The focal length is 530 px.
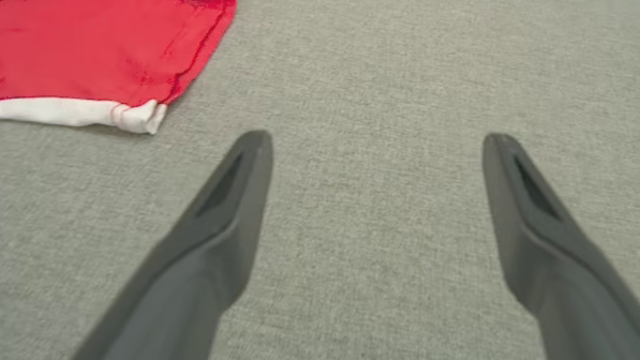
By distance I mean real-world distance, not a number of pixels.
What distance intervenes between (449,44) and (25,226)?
0.24 m

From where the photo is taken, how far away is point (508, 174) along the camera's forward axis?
0.09 meters

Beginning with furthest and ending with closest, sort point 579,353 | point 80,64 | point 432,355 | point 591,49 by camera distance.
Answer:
point 591,49 → point 80,64 → point 432,355 → point 579,353

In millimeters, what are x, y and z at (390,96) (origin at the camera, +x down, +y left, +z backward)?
(-44, -38, -270)

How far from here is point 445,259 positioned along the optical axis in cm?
21.0

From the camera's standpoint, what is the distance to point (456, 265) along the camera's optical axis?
208 mm

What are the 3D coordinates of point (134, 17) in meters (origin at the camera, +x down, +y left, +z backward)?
(-0.097, 0.110, -0.309)

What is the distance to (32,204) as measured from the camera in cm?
21.8

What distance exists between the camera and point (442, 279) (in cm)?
20.5

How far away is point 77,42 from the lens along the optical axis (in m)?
0.29

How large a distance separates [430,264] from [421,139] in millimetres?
68

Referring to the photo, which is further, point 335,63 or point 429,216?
point 335,63

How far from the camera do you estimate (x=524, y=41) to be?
0.32 m

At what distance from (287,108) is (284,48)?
0.176ft

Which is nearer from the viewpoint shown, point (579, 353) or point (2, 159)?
point (579, 353)

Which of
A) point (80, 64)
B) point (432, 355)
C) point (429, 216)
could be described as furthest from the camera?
point (80, 64)

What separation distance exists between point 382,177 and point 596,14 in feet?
0.83

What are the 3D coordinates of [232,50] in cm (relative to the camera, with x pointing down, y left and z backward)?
(-7.3, 4.9, -29.2)

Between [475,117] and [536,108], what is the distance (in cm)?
3.8

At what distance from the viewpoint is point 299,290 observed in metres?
0.20

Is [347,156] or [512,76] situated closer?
[347,156]

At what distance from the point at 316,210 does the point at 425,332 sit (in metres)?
0.07

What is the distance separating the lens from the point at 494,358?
0.19 metres
